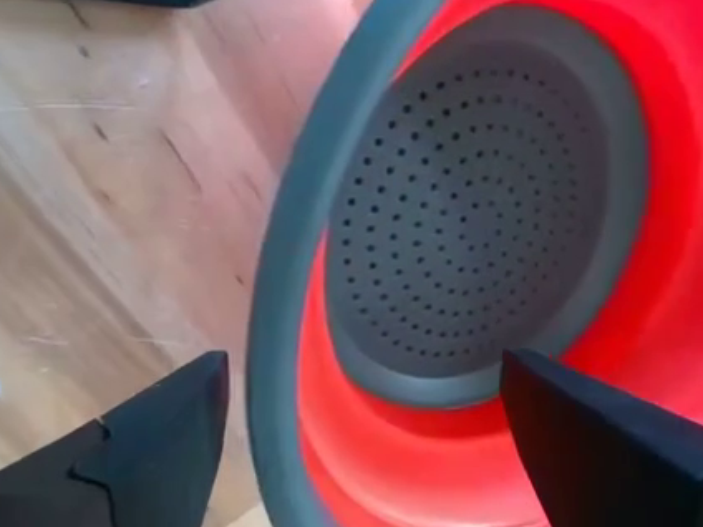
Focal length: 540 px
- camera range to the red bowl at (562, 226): 0.199 meters
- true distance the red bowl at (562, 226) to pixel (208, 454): 0.156 meters
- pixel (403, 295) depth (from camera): 0.182 meters
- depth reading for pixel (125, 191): 0.139 meters
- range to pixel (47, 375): 0.148 meters
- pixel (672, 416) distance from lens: 0.076 meters
